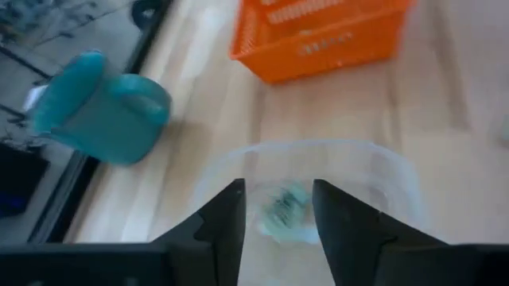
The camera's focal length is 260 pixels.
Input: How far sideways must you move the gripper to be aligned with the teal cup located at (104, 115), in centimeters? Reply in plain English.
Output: Centering the tool tip on the teal cup located at (104, 115) calls for a sideways translation of 16.3 cm to the left.
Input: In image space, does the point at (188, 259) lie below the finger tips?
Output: Yes.
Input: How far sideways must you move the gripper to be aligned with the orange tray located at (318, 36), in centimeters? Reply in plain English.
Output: Centering the tool tip on the orange tray located at (318, 36) calls for a sideways translation of 3.9 cm to the right.
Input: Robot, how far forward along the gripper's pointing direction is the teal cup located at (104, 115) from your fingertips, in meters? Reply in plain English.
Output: Along where the gripper points, the separation between its tips and the teal cup located at (104, 115) is 0.155 m.
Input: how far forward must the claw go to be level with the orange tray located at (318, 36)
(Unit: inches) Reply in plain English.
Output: The forward offset of the orange tray located at (318, 36) from the gripper's fingertips along the approach axis is 4.9 in.
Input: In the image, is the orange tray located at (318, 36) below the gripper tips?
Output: No.
